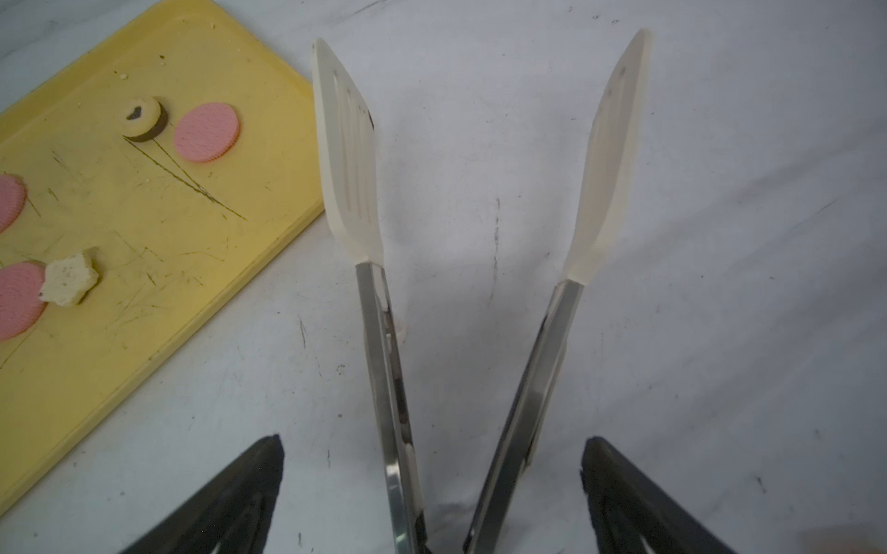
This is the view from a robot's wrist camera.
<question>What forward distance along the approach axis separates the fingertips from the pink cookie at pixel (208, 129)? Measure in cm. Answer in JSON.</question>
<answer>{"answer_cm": 16}</answer>
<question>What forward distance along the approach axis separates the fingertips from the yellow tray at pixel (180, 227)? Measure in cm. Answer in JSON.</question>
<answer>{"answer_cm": 12}</answer>
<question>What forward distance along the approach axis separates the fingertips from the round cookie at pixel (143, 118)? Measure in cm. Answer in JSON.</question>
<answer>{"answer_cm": 17}</answer>
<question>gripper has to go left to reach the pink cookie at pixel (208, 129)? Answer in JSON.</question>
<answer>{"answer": true}</answer>
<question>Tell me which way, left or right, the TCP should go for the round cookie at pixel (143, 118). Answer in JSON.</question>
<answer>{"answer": "left"}</answer>
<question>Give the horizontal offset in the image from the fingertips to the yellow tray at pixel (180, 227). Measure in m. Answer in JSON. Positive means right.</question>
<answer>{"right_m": -0.15}</answer>
